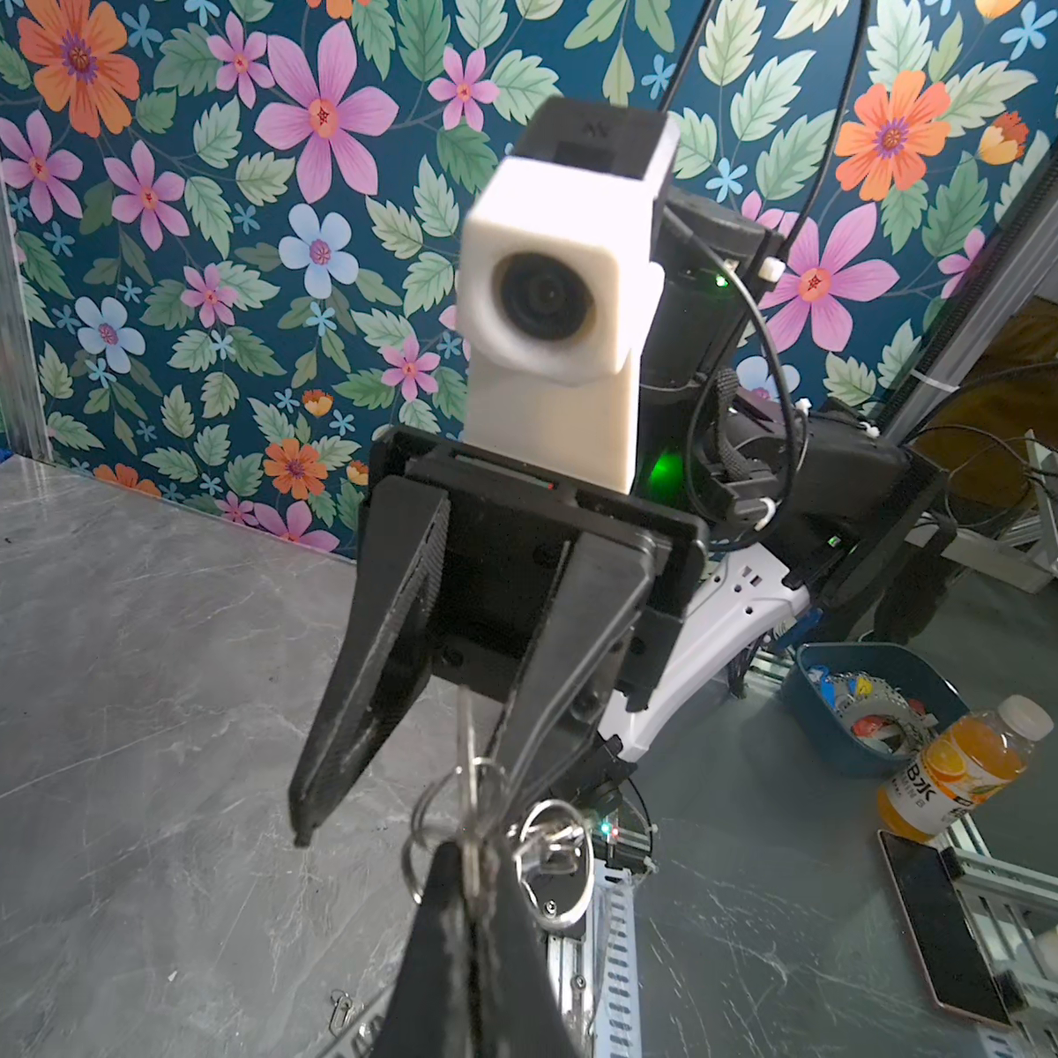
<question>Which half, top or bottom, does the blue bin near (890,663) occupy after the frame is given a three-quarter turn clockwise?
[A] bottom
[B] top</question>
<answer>B</answer>
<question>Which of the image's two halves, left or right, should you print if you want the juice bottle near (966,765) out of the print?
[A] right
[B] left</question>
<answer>B</answer>
